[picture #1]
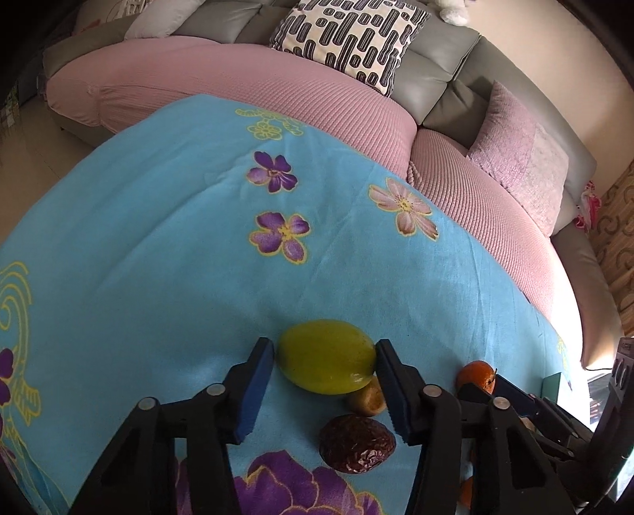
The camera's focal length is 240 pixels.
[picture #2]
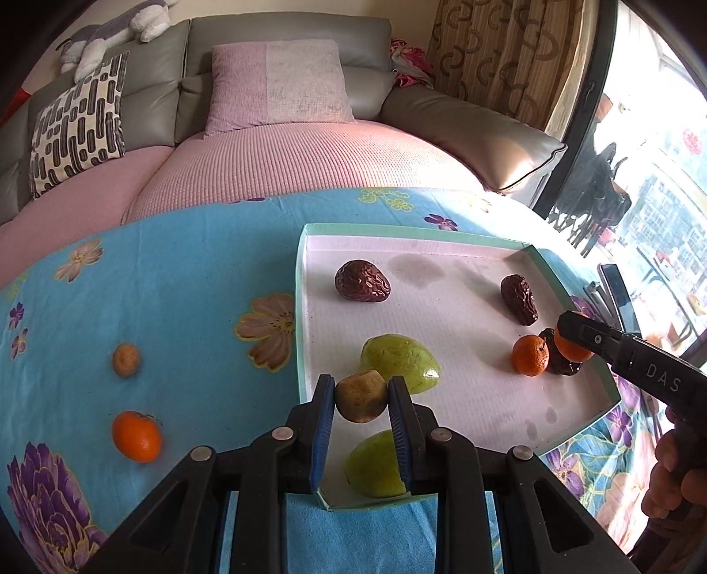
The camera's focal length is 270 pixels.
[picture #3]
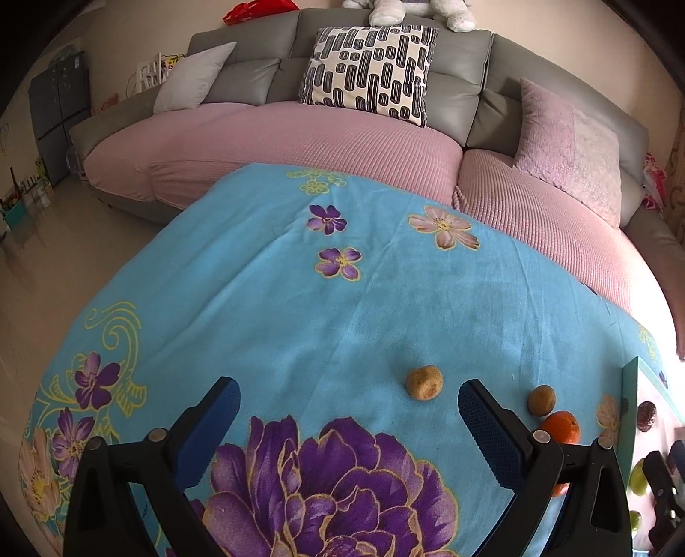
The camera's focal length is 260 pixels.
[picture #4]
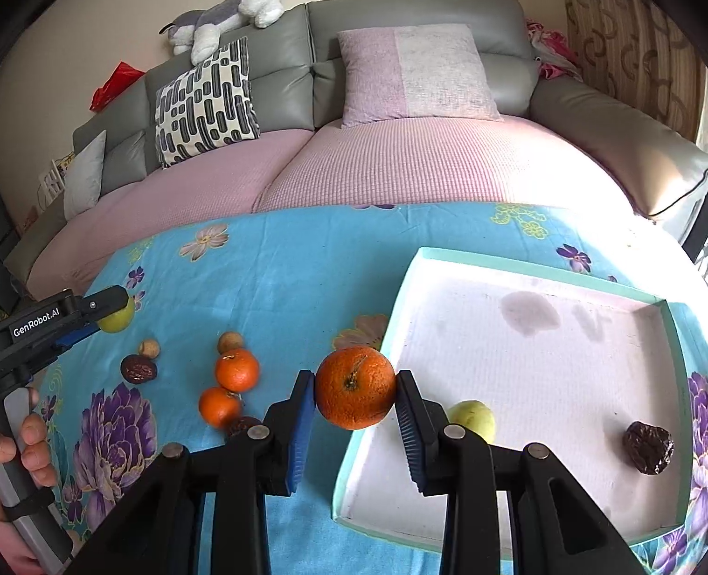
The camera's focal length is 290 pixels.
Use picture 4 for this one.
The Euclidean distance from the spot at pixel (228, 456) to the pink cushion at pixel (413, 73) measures 78.5 centimeters.
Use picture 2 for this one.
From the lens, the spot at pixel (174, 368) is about 16.5 centimeters away.
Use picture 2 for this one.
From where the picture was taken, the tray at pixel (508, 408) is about 18.4 centimeters away.
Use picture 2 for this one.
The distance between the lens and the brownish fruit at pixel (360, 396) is 10.8 centimeters.
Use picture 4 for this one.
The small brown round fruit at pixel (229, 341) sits 23.9 centimeters from the camera.
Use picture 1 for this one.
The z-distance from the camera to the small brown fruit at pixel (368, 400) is 11.6 centimeters.
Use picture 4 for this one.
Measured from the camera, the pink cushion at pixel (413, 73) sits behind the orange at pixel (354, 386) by 45.0 centimeters.
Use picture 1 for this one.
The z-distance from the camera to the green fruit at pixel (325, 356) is 10.5 centimeters.
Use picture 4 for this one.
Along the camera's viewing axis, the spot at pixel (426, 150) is 46.0 centimeters out.
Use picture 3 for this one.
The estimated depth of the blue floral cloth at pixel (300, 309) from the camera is 19.8 centimeters.
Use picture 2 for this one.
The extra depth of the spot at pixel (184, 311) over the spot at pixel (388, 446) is 7.1 centimeters.
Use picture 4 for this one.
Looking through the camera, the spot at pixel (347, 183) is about 43.8 centimeters away.
